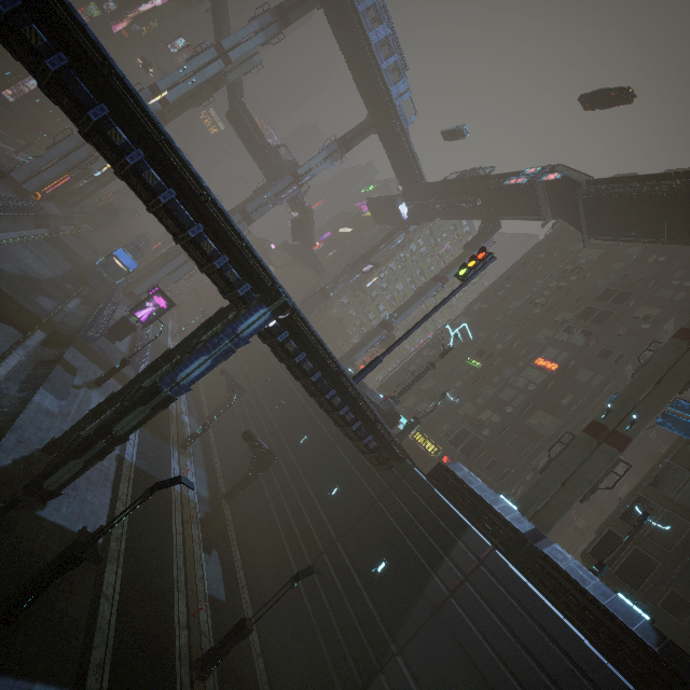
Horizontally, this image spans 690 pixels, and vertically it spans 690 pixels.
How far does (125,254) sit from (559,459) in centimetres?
4408

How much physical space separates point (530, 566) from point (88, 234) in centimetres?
7205

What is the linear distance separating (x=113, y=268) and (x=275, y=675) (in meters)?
39.4

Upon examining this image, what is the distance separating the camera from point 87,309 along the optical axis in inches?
1270

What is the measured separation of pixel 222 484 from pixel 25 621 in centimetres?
1827

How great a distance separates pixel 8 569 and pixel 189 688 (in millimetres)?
7640

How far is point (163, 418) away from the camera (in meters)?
27.3

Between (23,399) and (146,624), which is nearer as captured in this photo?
(146,624)

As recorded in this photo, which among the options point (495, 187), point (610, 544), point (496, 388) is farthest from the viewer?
point (495, 187)

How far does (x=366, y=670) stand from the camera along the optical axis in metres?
14.5

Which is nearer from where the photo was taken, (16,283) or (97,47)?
(97,47)

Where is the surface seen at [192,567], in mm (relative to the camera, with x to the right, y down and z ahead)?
(-7724, 11273, 17469)

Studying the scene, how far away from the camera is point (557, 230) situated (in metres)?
46.4

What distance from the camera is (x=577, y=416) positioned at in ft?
96.4

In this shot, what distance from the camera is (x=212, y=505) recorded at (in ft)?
78.7

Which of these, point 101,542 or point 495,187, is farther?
point 495,187

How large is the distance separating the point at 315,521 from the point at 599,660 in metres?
14.1

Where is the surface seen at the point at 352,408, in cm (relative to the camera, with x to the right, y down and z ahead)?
(37, 333, 1820)

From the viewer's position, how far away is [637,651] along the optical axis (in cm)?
1162

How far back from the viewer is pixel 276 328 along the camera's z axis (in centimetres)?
1486

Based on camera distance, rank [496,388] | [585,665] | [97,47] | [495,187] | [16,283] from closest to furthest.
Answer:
1. [97,47]
2. [585,665]
3. [16,283]
4. [496,388]
5. [495,187]

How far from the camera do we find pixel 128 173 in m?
11.2

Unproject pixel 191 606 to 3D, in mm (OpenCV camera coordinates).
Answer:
(-6909, 11758, 15516)
